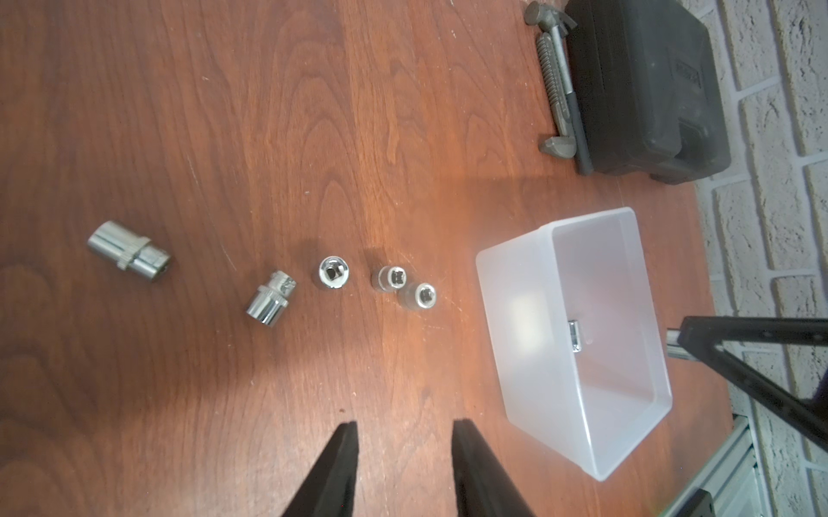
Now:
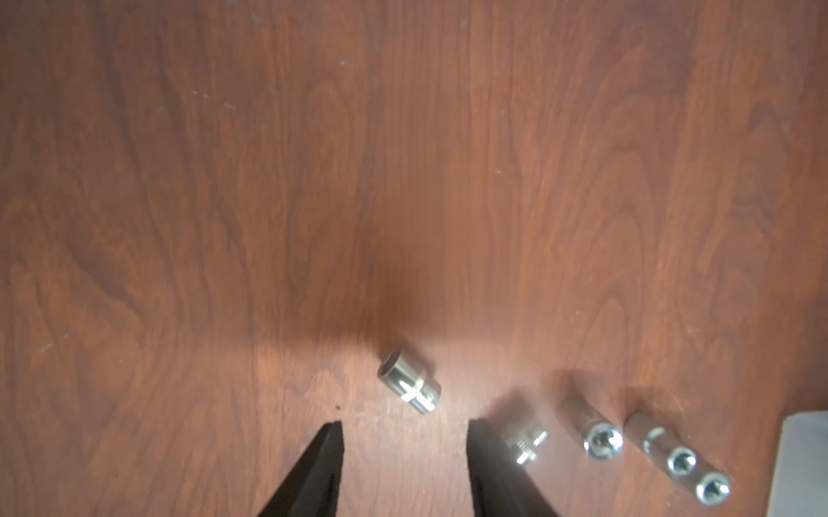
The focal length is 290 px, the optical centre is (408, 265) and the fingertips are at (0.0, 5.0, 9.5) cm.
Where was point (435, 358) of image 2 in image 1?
[170, 236]
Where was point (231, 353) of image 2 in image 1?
out of view
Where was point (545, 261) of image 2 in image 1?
[267, 151]
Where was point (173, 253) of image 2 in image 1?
out of view
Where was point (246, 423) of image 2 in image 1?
out of view
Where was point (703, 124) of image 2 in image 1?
[362, 66]
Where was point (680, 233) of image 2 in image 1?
[369, 135]
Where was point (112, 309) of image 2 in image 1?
out of view
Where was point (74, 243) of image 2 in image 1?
out of view
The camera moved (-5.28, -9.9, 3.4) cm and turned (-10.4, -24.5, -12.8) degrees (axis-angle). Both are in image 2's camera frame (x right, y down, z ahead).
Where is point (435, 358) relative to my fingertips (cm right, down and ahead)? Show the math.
In image 1: (170, 236)
Lens distortion: small
Corrected for the turn = (170, 236) rotated by (10.4, 24.5, 12.8) degrees = (340, 161)
Shift in y = 161 - 358 = -197 px
Pixels from centre = 161 - 265 = -104 px
Depth = (focal length * move down - pixels from centre * move ahead) / shift = (290 * (-9.9) - (-104) * 3.4) / (-197) = (-2871 - (-353.6)) / (-197) = -2517.4 / (-197) = 12.8 cm
Right of the camera: about 1.2 cm
Down from the camera: about 3.9 cm
From the fingertips = (right, down, depth) - fingertips = (1.2, 3.9, 12.8) - (0.0, 5.0, 9.5) = (1.2, -1.1, 3.3) cm
Between the fingers? no
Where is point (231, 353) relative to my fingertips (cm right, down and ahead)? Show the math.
In image 1: out of view, so can't triangulate
Estimated depth: about 12.7 cm
Right of the camera: about -7.7 cm
Down from the camera: about 3.6 cm
From the fingertips = (right, down, depth) - fingertips = (-7.7, 3.6, 12.7) - (0.0, 5.0, 9.5) = (-7.7, -1.4, 3.2) cm
Between the fingers? no
